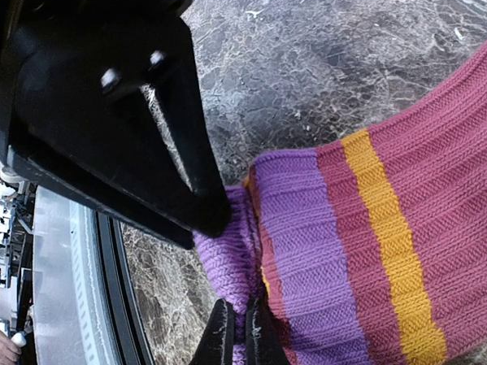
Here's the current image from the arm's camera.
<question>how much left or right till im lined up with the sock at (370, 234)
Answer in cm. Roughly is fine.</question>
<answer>right: 4</answer>
